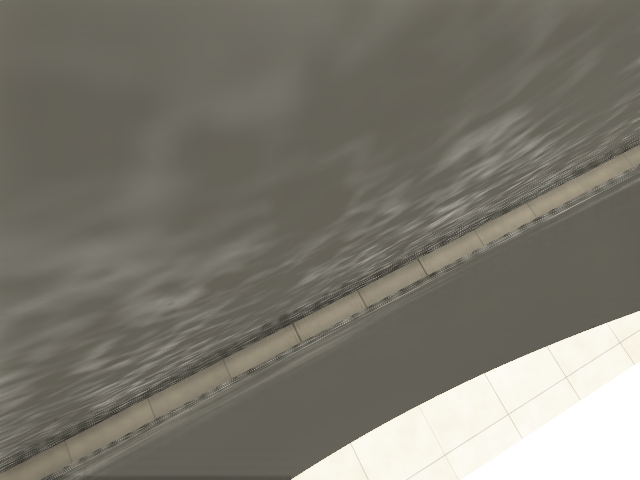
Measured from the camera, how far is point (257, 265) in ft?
1.116

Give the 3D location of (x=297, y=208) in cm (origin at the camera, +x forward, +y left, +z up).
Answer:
(24.9, 1.5, 2.0)

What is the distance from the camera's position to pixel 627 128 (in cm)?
83.0

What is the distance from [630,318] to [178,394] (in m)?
1.901

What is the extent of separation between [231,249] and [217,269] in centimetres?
3.7

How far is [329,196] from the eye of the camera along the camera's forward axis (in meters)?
0.258

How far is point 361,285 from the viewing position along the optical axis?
143.1 centimetres

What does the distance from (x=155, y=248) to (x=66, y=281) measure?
4.2 centimetres

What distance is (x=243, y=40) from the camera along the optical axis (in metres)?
0.101

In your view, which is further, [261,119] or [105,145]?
[261,119]

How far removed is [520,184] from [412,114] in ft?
2.402

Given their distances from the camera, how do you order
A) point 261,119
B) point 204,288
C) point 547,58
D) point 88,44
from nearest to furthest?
1. point 88,44
2. point 261,119
3. point 547,58
4. point 204,288

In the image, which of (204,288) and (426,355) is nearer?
(426,355)

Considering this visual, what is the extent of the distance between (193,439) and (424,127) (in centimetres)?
21.1

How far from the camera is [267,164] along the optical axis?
17.2cm

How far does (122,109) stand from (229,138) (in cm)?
4.2

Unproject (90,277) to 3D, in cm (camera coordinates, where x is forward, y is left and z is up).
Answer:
(19.2, 11.4, -1.9)

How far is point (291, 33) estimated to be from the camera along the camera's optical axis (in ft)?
0.351

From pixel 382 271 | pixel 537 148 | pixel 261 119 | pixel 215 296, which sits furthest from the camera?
pixel 382 271

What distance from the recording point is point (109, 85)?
3.69 inches

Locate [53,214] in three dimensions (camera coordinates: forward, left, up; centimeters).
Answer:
(13.0, 9.0, 0.9)

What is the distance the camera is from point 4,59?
0.250 feet

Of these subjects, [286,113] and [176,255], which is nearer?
[286,113]
